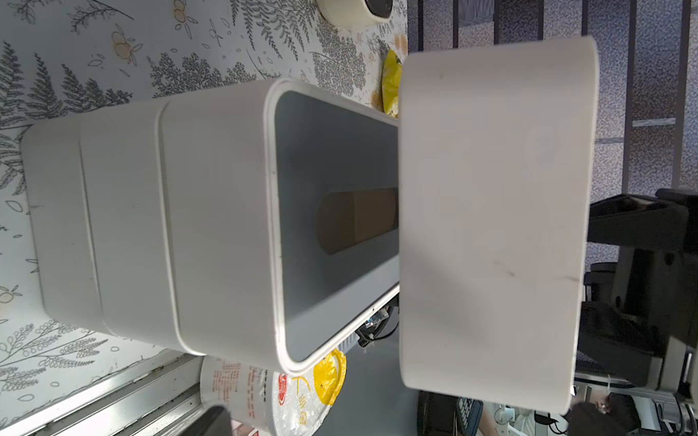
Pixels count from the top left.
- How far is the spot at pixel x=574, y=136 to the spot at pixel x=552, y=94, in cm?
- 1.3 centimetres
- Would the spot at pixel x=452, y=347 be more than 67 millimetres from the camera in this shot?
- yep
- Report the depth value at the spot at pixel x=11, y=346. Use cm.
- 22.4 centimetres
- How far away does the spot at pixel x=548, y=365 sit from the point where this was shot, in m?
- 0.103 metres
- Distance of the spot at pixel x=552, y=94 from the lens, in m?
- 0.092 metres
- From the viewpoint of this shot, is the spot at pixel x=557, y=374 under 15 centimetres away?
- yep
